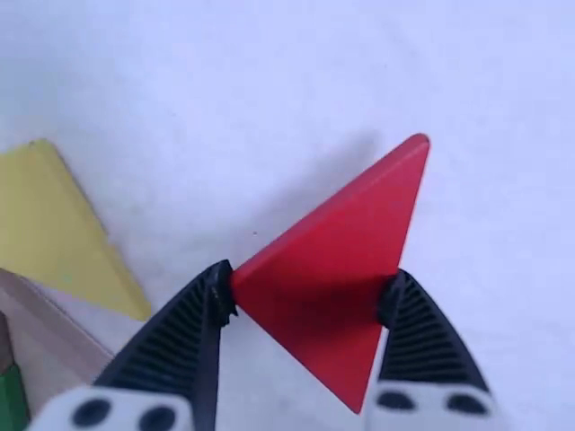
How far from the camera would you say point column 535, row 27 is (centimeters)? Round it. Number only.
11
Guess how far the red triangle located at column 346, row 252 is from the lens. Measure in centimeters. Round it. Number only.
12
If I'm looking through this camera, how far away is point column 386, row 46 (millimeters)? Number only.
112
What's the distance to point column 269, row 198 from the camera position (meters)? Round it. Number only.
0.13
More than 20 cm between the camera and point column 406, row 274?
no
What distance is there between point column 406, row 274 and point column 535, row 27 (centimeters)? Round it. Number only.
8
